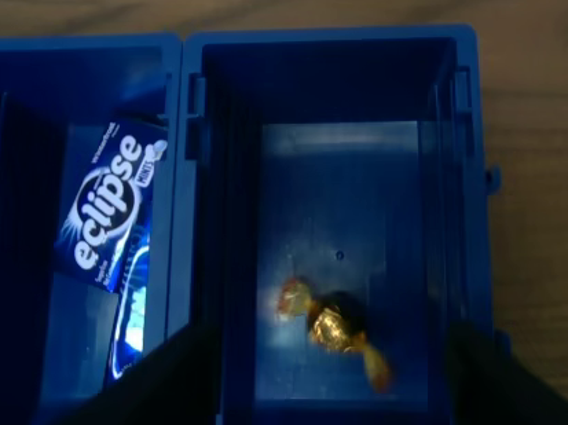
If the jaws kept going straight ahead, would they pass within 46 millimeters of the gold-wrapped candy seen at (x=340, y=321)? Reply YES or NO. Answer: NO
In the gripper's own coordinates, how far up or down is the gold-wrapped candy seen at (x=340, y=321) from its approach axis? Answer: 78 millimeters down
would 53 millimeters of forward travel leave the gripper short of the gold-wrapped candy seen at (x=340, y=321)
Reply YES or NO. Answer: YES
